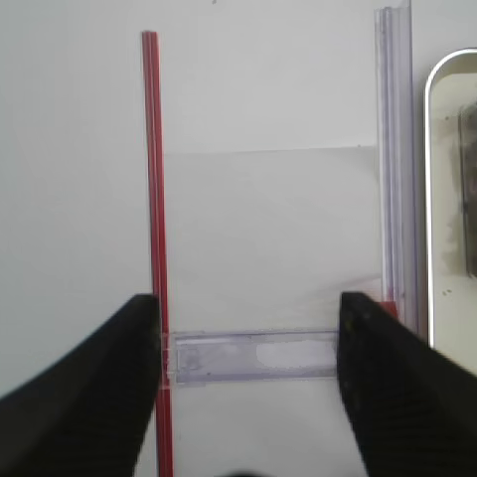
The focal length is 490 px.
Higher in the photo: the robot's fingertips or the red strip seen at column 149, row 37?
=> the red strip seen at column 149, row 37
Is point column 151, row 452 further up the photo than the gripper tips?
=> no
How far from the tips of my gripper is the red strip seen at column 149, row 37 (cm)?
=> 27.4 centimetres
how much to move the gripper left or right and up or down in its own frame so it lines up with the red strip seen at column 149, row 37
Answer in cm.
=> left by 6.6 centimetres, up by 6.1 centimetres
